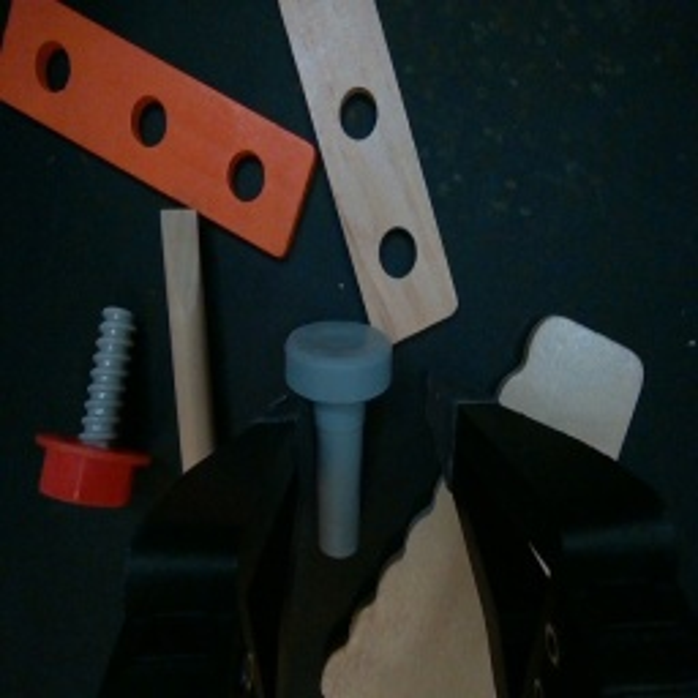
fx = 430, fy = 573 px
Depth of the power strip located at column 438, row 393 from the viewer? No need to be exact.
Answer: I can't tell, because I don't see any power strip.
Give a pixel on a thin stick, and its distance along the optical axis in mm.
Answer: column 186, row 334, 142 millimetres
What distance separates the spot at column 265, row 295 from the camera? No need to be exact.
Answer: Roughly 151 millimetres.
Locate a pale wooden strip with one point.
Answer: column 363, row 151
depth of the spot at column 543, row 181
No need to be exact.
Answer: About 143 millimetres.
